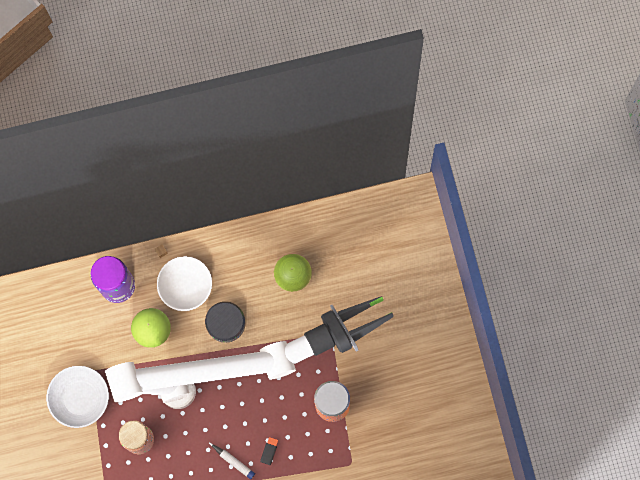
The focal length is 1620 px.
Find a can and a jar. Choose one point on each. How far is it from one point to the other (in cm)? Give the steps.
Can: at (225, 322), depth: about 345.0 cm
Jar: at (136, 437), depth: about 332.3 cm
Offset in the image plane: about 28.8 cm
Depth offset = 345.0 - 332.3 = 12.7 cm
Distance = sqrt(offset in the image plane^2 + depth offset^2) = sqrt(28.8^2 + 12.7^2) = 31.5 cm
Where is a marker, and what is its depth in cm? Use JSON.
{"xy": [234, 462], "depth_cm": 340.5}
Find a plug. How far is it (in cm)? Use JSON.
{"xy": [269, 451], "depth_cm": 341.2}
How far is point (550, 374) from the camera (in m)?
4.39
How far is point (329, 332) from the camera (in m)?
3.26
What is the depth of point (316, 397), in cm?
333.8
